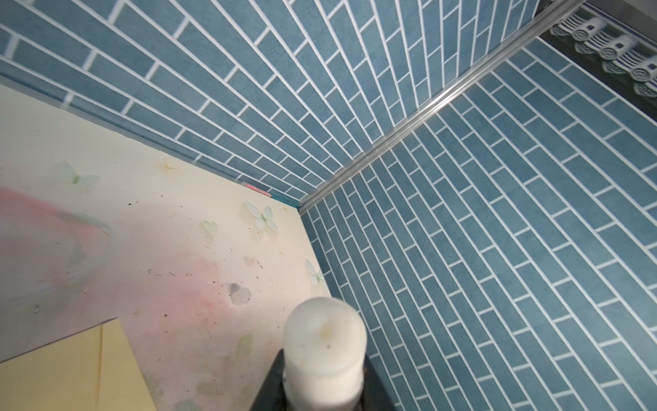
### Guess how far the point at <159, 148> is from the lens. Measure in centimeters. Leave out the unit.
46.6

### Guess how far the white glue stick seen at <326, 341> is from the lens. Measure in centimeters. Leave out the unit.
6.1

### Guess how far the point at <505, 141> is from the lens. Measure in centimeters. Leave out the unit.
61.7

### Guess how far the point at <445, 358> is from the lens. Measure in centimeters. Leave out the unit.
60.7

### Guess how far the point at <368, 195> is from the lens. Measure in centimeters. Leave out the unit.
78.4

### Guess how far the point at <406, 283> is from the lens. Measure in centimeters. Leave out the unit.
68.3

